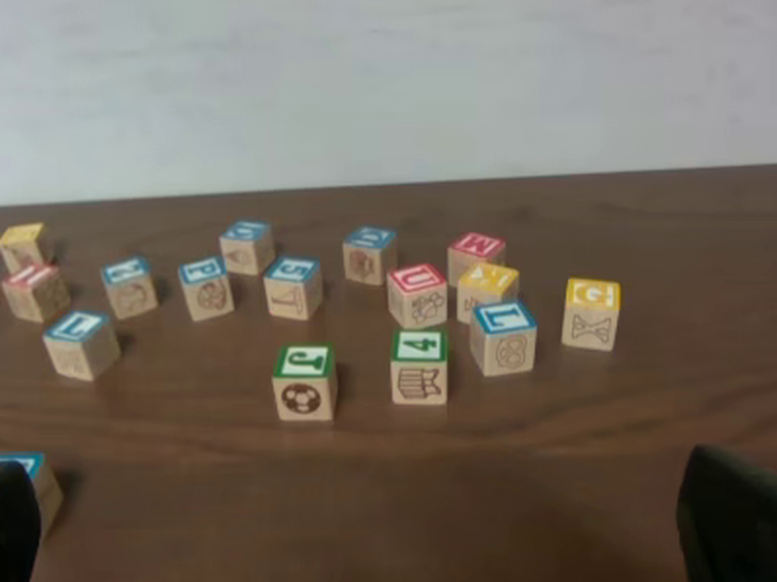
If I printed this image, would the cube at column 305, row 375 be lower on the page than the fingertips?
No.

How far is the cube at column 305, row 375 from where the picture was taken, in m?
About 0.336 m.

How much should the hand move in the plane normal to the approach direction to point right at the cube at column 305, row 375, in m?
Left: 0.022 m and down: 0.113 m.

